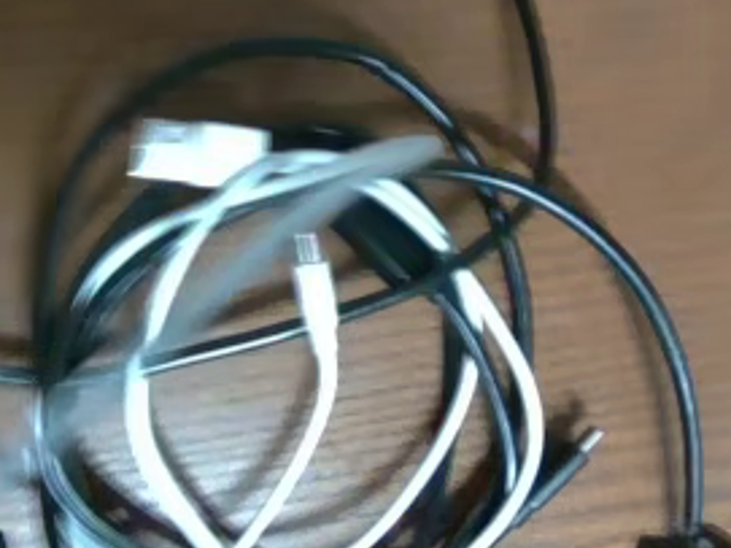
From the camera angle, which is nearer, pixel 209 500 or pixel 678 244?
pixel 209 500

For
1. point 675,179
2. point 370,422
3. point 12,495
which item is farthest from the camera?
point 675,179

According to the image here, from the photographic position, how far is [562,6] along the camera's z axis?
219mm

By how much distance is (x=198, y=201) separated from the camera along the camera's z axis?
194 millimetres

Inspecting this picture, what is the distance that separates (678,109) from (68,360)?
163mm

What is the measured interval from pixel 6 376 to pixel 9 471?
0.070ft

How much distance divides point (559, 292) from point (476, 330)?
0.085ft

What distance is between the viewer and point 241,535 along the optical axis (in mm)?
195

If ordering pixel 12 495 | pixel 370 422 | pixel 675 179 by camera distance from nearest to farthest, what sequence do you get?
1. pixel 12 495
2. pixel 370 422
3. pixel 675 179

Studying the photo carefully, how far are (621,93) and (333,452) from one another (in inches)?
4.54

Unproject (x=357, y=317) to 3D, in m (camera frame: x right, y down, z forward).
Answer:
(-0.002, 0.010, 0.206)

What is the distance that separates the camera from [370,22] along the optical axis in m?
0.21

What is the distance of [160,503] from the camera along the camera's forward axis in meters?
0.20

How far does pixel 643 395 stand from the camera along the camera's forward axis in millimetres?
231

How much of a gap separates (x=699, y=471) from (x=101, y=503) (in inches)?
5.96

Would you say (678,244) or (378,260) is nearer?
(378,260)

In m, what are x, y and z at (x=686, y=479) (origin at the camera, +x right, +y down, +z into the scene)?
(0.085, 0.054, 0.236)

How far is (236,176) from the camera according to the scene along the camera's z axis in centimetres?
19.3

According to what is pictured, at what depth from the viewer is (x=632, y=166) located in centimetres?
22.7

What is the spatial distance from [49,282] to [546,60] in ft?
0.42

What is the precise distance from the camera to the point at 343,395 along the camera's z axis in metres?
0.21

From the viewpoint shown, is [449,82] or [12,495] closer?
[12,495]

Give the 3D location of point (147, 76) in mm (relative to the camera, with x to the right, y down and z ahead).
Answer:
(-49, -44, 192)
